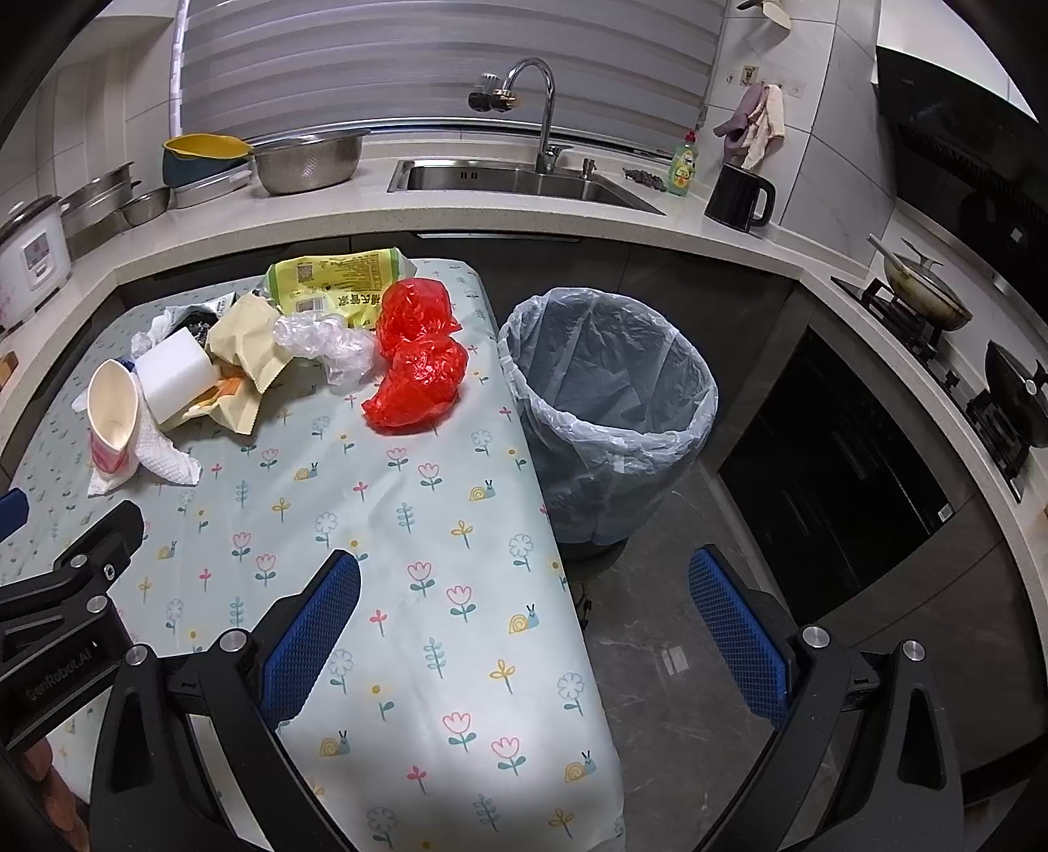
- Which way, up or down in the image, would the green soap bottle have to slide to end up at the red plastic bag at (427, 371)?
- Down.
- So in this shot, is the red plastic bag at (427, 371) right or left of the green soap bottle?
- Left.
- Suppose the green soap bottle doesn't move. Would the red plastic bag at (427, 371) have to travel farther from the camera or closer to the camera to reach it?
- Farther.
